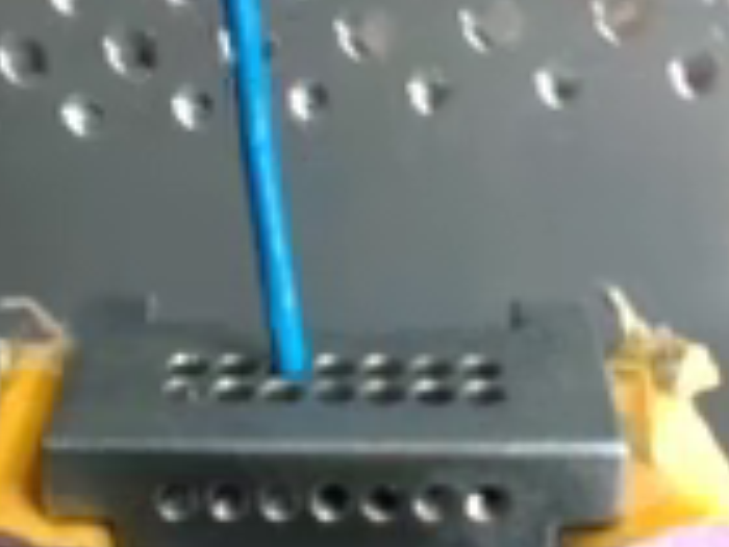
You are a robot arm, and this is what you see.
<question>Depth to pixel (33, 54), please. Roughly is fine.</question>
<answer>29 cm</answer>
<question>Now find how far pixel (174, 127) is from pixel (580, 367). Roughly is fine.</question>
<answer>17 cm</answer>
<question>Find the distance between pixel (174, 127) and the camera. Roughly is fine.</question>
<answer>28 cm</answer>
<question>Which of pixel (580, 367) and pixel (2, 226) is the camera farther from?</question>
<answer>pixel (2, 226)</answer>
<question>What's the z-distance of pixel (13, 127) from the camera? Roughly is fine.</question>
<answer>29 cm</answer>
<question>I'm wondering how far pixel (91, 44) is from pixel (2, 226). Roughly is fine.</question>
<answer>4 cm</answer>
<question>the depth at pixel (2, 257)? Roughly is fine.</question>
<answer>29 cm</answer>
